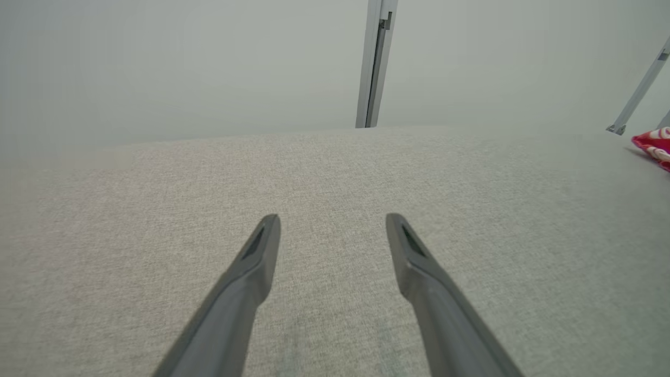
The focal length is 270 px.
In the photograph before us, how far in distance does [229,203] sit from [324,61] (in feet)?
1.29

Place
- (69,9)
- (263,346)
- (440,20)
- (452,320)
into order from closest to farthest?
(452,320)
(263,346)
(69,9)
(440,20)

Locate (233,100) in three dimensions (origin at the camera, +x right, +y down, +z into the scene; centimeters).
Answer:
(-19.8, -16.9, 51.5)

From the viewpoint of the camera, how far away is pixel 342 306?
0.16 metres

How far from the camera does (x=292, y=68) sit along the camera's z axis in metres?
0.51

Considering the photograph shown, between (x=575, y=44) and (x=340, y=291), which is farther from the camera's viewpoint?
(x=575, y=44)

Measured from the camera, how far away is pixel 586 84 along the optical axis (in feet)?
2.42

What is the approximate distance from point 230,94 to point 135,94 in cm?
15.7

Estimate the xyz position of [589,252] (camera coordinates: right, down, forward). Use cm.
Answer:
(19.8, 5.0, 20.0)

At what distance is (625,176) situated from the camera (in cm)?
31.9

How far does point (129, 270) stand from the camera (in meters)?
0.17

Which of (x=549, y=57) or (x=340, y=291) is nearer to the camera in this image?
(x=340, y=291)

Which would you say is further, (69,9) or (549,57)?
(549,57)

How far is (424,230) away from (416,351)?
0.295ft

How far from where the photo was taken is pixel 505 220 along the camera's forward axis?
0.722 ft

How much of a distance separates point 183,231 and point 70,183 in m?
0.16

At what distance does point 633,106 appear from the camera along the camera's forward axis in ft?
2.69

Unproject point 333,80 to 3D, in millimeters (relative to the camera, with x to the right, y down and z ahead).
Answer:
(-4, -221, 545)

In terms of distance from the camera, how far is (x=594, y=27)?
628 mm

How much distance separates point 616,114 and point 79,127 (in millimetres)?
1481

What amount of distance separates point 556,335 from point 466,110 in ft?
2.13

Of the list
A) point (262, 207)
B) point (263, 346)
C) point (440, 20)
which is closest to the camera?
point (263, 346)

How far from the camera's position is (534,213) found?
23.0 cm
